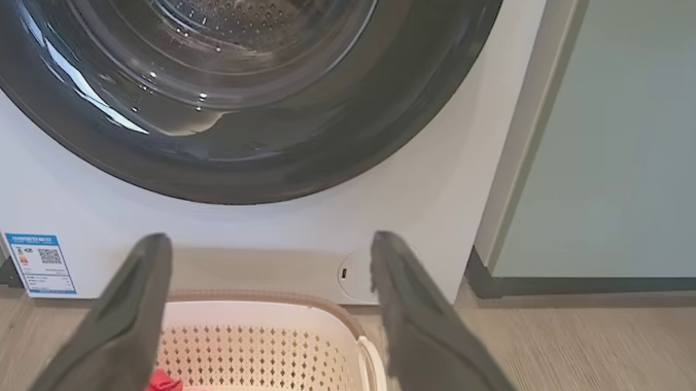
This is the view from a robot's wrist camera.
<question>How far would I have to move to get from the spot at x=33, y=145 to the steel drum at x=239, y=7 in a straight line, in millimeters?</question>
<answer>280 mm.</answer>
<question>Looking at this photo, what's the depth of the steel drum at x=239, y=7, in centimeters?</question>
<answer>48.2 cm.</answer>
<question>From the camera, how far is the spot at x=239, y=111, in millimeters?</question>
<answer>512 mm.</answer>
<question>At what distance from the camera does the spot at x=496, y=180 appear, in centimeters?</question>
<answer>63.8 cm.</answer>
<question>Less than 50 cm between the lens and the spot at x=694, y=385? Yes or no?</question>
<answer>No.</answer>
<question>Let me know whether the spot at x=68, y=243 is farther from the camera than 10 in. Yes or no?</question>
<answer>Yes.</answer>
